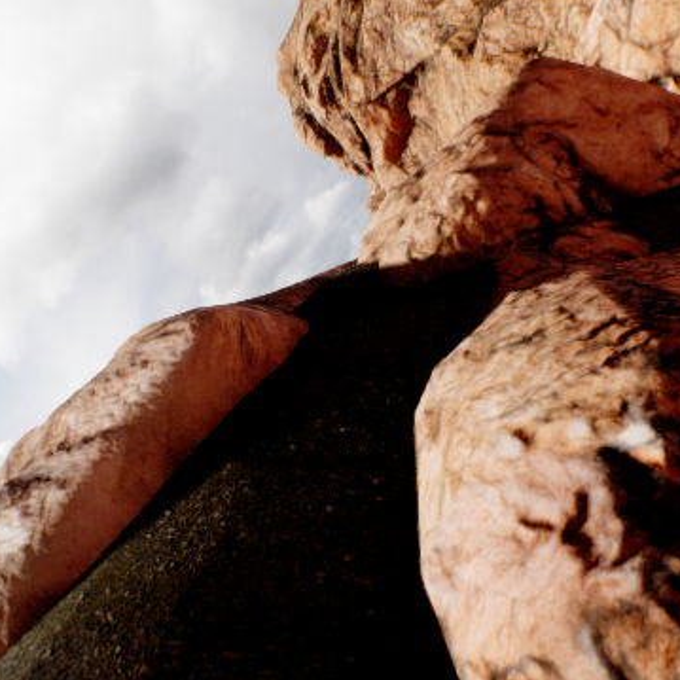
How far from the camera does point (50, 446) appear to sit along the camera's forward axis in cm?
706

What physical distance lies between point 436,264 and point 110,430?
4311mm

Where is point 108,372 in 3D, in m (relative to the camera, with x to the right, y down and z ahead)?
(-3.02, 0.44, 7.63)

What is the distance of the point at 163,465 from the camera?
5.81 meters

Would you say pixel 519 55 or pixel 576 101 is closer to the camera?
pixel 576 101

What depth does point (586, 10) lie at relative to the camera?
31.6 meters

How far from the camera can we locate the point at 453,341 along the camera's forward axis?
6139mm

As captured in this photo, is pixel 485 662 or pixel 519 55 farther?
pixel 519 55

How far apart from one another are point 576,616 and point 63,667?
11.4ft

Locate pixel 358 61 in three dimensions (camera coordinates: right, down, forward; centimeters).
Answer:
(99, -1756, 4015)

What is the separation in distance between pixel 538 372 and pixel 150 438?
3887 millimetres

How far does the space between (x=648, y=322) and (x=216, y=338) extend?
14.8 feet

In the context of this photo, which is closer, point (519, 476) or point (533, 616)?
point (533, 616)

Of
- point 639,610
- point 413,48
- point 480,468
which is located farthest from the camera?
point 413,48

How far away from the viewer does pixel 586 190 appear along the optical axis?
8.08m

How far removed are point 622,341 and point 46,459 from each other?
6.00 metres

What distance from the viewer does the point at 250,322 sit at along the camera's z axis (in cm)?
721

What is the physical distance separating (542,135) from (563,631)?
803 cm

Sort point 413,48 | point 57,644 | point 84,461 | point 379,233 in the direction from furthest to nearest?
point 413,48, point 379,233, point 84,461, point 57,644

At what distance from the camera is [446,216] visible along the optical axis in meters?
7.85

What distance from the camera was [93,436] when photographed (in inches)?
246

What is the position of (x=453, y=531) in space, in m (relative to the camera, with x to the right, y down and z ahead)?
(0.64, 1.12, 3.51)

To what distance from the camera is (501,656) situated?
290 centimetres
